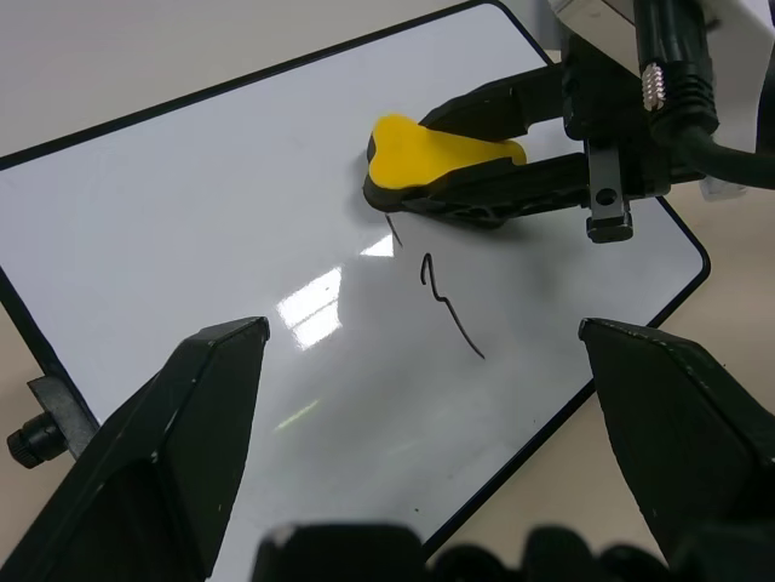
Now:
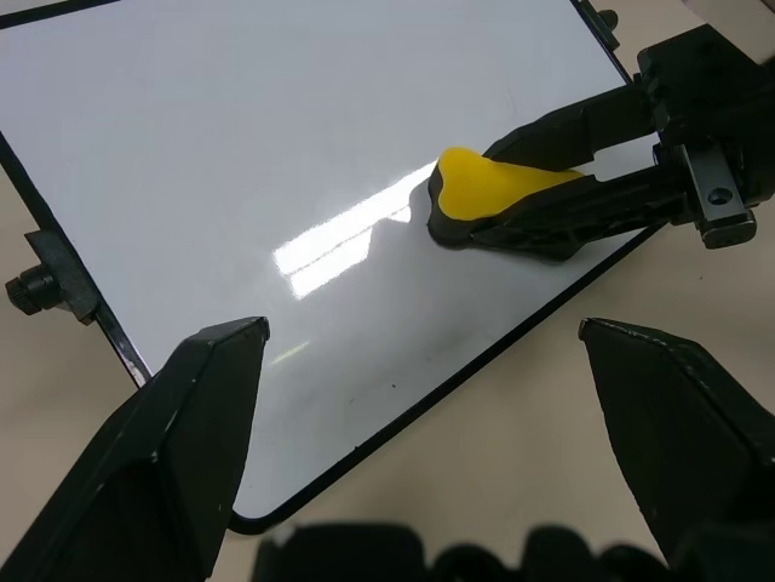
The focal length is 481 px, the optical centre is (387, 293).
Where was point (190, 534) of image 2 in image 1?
on the gripper
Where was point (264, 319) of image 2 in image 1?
on the gripper
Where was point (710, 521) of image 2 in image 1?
on the gripper
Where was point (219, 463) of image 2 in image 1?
on the gripper
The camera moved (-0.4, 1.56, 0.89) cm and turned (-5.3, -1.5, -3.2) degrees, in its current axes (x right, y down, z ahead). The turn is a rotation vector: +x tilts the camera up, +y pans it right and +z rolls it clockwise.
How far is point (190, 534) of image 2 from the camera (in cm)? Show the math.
Same point in image 1: it moves with the camera, so can't triangulate
Depth ≈ 6.5 cm
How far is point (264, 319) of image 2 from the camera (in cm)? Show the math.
Same point in image 1: it moves with the camera, so can't triangulate
Depth ≈ 10.4 cm
